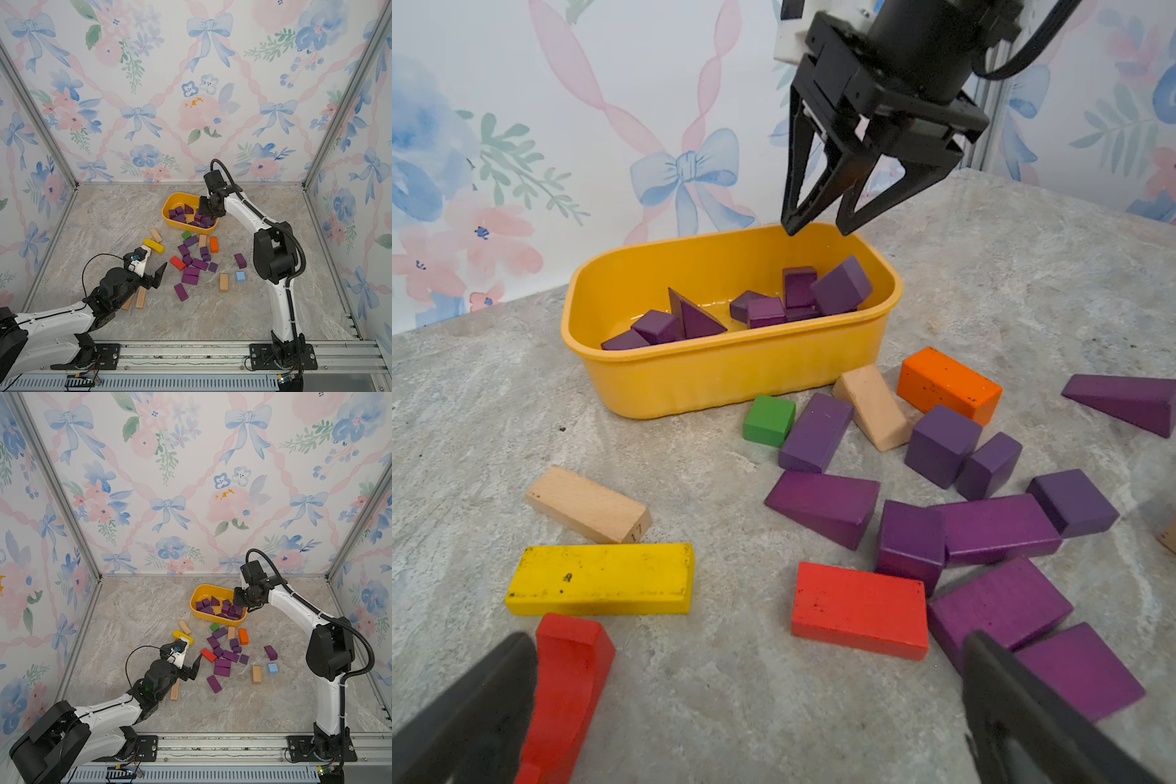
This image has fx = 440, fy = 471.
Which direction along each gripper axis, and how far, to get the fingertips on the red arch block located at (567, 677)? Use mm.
left 78 mm, down 97 mm, forward 55 mm

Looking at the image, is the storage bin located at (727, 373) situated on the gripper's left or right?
left

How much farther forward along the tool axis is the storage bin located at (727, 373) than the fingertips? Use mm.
212 mm

